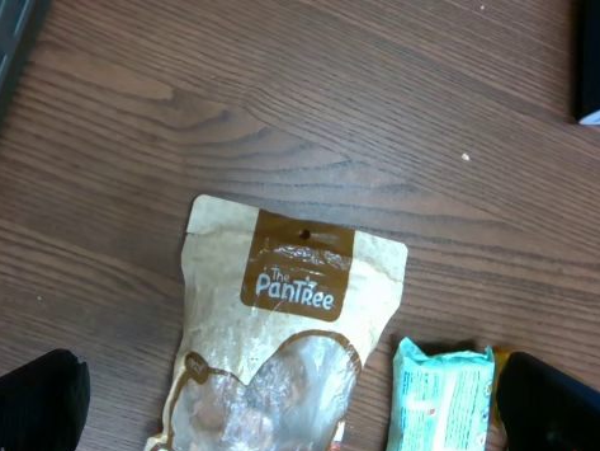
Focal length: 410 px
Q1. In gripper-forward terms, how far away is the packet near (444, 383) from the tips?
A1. 14.2 centimetres

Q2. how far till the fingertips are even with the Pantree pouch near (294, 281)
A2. 15.7 centimetres

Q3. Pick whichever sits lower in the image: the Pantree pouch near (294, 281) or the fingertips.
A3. the fingertips

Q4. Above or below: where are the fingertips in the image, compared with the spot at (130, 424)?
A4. above

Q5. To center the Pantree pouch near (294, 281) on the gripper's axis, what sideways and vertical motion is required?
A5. right by 1.0 centimetres / down by 7.7 centimetres

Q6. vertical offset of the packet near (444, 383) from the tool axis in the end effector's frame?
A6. down by 15.2 centimetres

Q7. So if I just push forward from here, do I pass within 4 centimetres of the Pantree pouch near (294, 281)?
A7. no

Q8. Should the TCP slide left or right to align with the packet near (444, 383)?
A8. right

